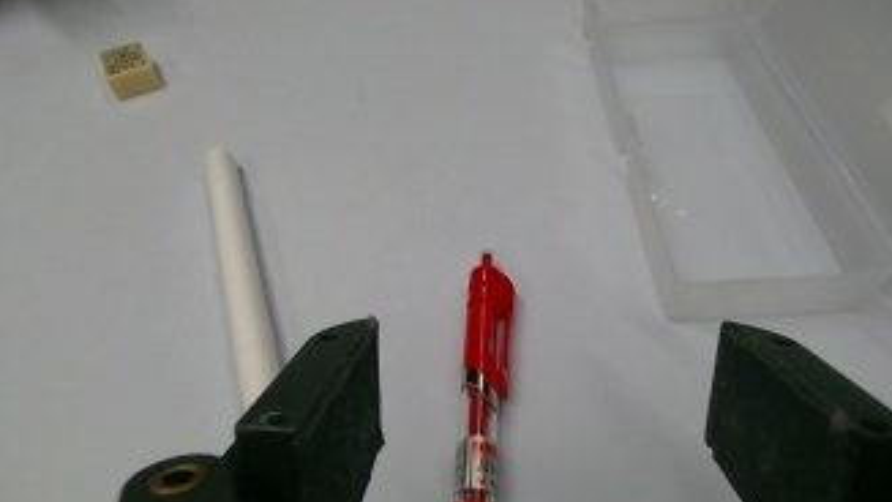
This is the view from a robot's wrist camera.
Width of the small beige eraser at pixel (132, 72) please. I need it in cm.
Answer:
2.3
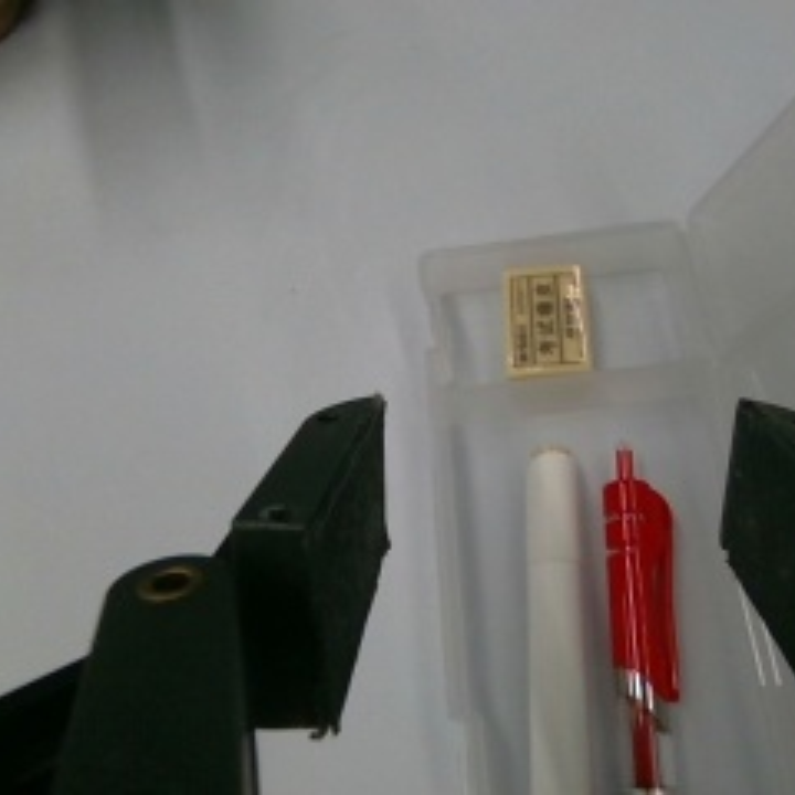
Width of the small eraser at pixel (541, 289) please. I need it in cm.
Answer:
2.2
